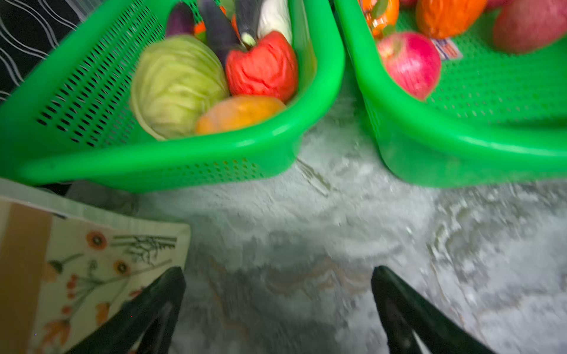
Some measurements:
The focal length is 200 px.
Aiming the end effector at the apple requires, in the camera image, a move up.
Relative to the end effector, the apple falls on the right.
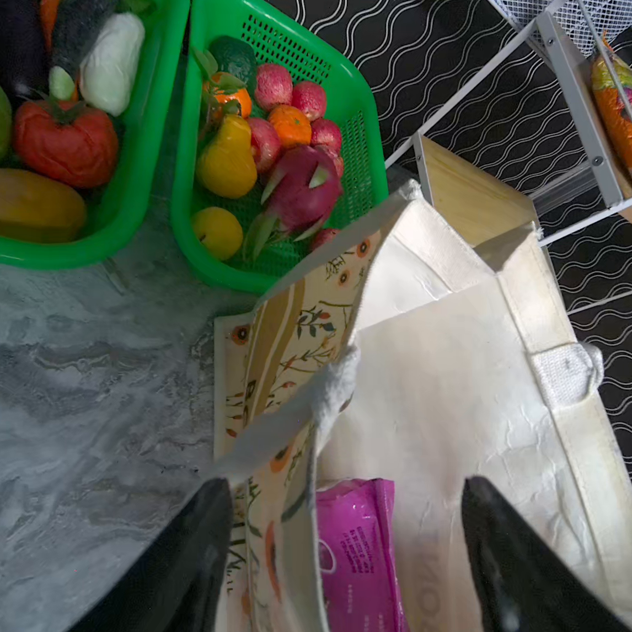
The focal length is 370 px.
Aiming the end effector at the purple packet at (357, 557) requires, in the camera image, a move down.
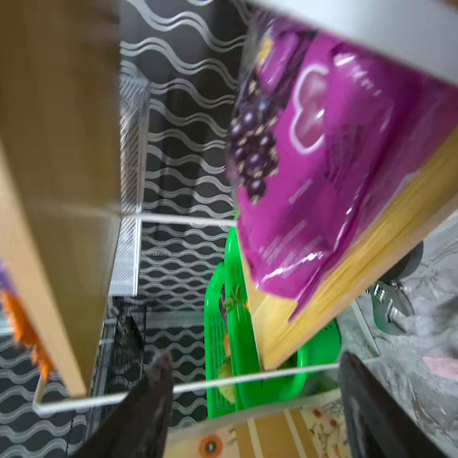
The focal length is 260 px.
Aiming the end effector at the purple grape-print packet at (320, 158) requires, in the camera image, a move up.
